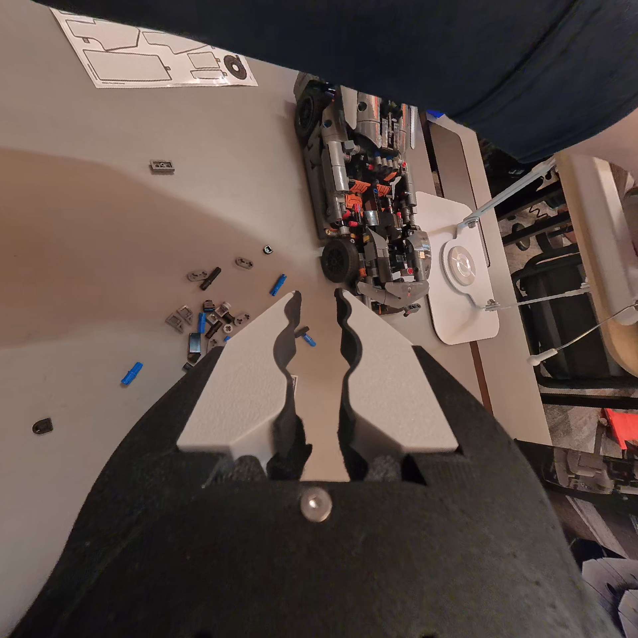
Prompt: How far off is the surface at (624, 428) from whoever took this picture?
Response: 235.3 cm

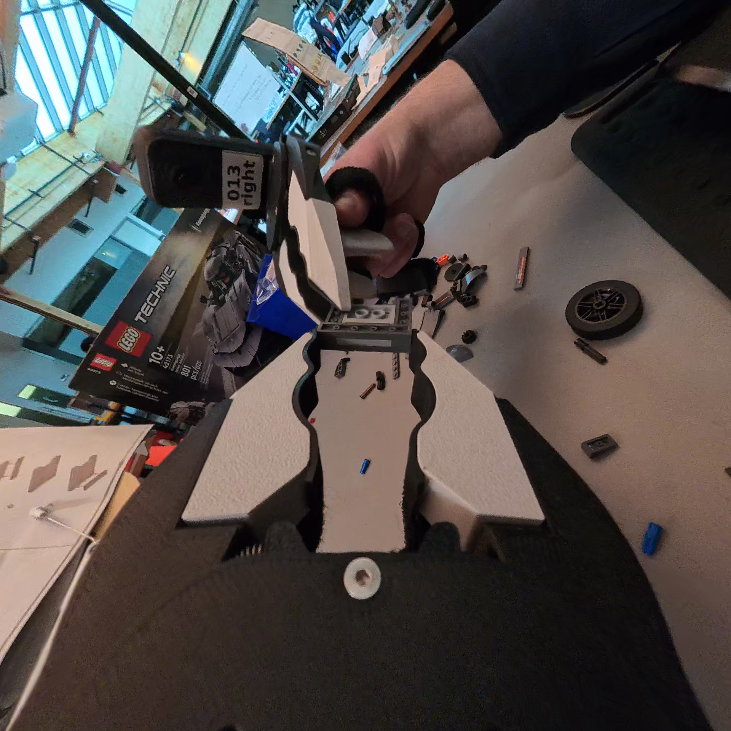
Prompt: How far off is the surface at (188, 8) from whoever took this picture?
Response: 454.1 cm

